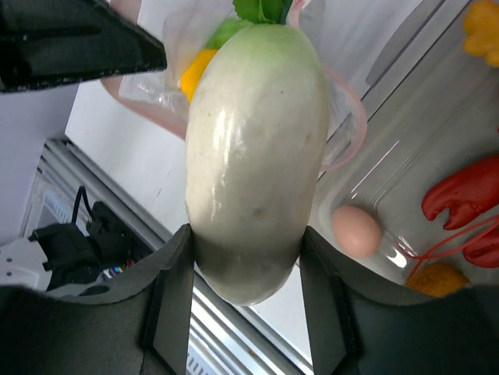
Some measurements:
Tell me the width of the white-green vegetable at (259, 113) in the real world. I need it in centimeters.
5.3 cm.
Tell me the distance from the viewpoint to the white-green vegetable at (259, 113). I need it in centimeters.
10.3 cm.
